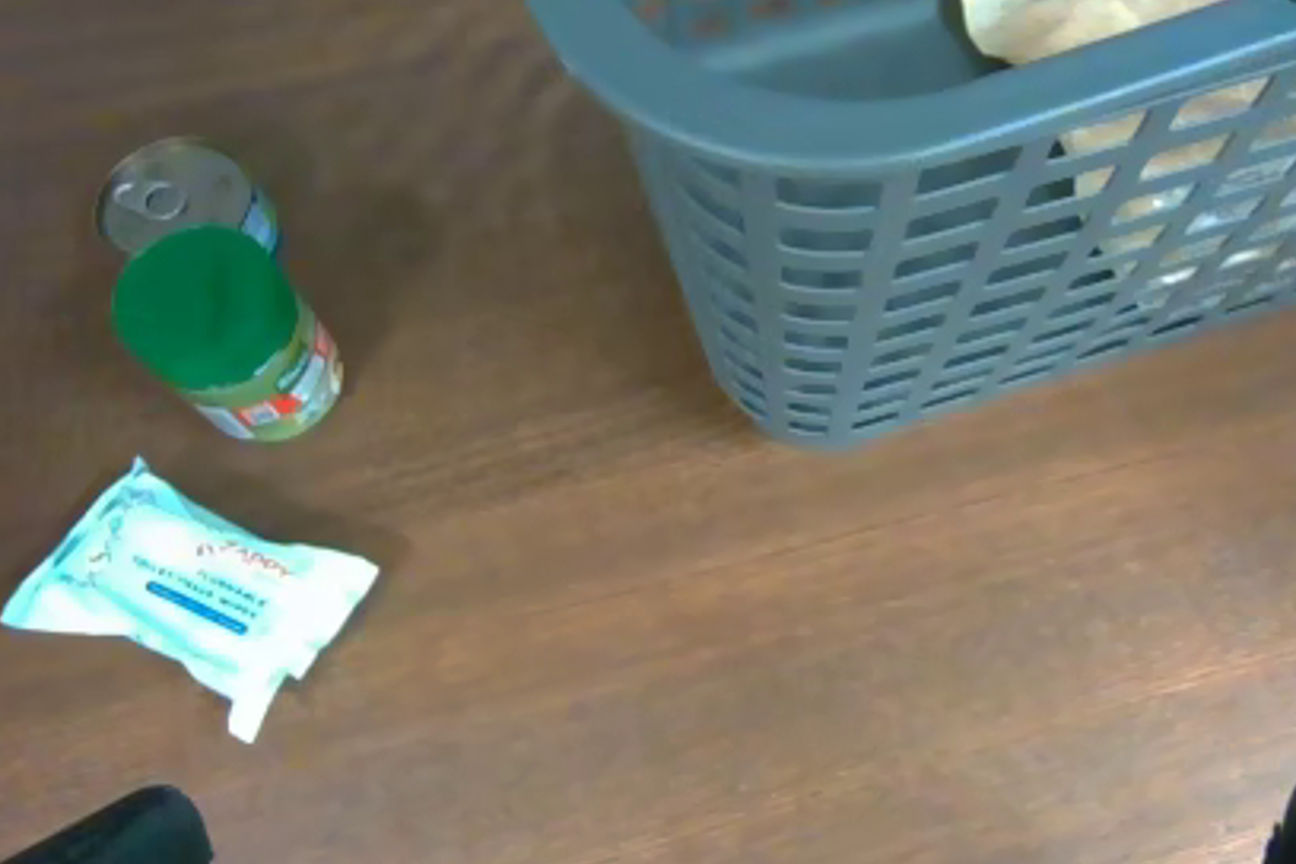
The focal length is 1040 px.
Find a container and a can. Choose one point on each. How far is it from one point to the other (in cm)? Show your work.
Container: pixel (217, 328), depth ~ 41.3 cm
Can: pixel (176, 189), depth ~ 49.4 cm
Offset in the image plane ~ 10.2 cm
Depth offset = 49.4 - 41.3 = 8.1 cm
Distance = sqrt(offset in the image plane**2 + depth offset**2) = sqrt(10.2**2 + 8.1**2) = 13.0 cm
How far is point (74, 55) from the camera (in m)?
0.57
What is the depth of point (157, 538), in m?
0.43
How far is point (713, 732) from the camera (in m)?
0.44
